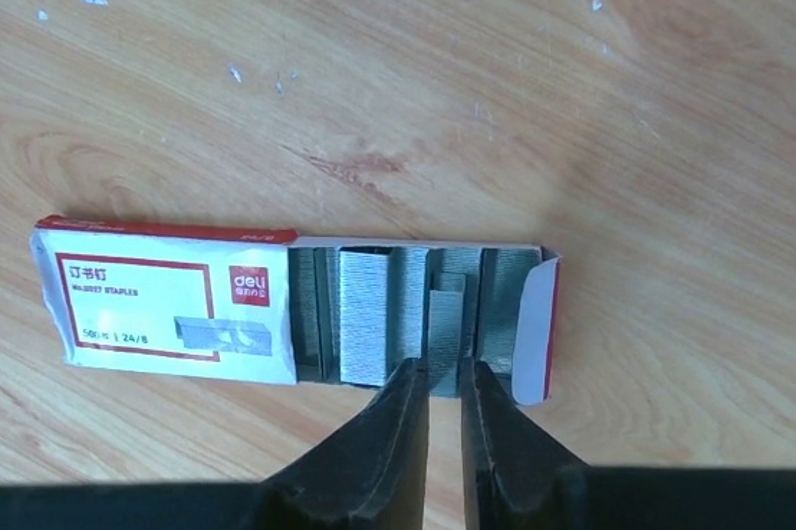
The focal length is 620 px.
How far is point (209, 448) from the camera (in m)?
0.187
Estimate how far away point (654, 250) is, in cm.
14.6
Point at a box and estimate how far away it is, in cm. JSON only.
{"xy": [219, 303], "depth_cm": 15.4}
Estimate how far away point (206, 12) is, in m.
0.140
